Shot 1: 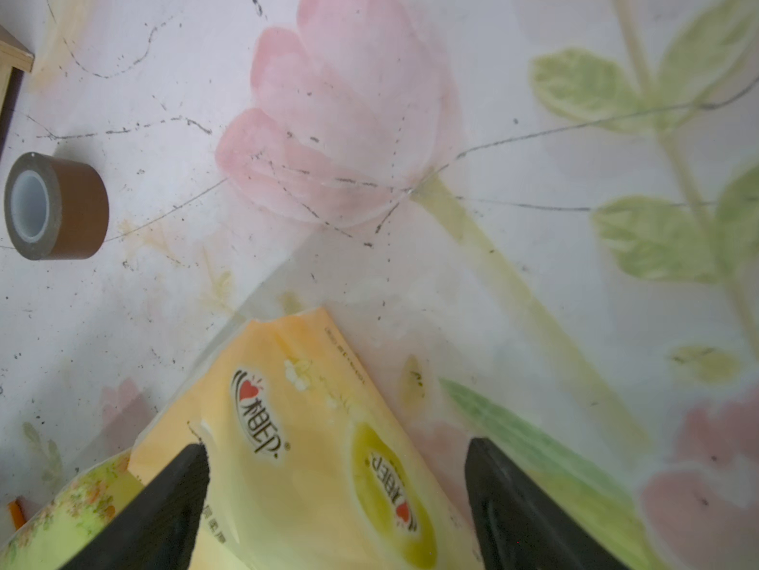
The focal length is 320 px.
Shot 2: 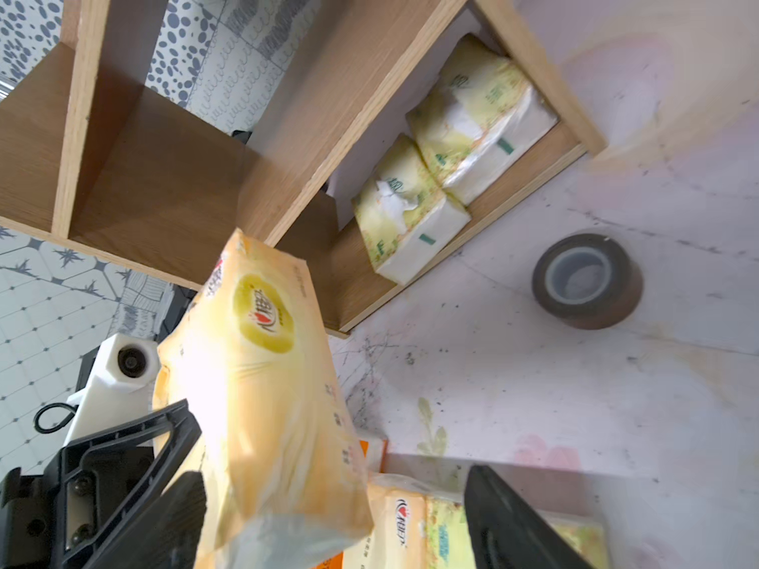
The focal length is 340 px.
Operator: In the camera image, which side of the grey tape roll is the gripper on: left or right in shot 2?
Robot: Left.
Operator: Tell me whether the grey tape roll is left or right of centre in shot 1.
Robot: Left.
